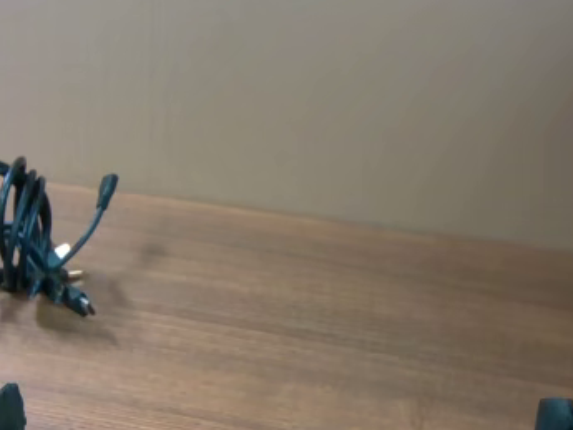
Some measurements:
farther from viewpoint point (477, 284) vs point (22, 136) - point (22, 136)
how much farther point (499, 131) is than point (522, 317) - 101 mm
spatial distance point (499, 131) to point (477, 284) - 172 mm
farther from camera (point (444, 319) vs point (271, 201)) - point (271, 201)
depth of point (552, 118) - 569 mm
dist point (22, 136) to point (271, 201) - 306 mm
